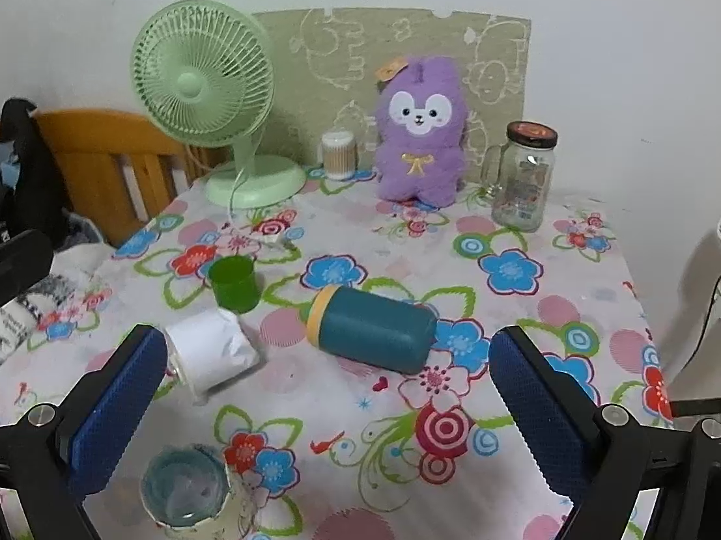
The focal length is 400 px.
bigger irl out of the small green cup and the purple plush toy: the purple plush toy
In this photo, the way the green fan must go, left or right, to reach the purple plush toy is right.
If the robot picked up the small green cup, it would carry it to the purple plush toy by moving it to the right in the frame.
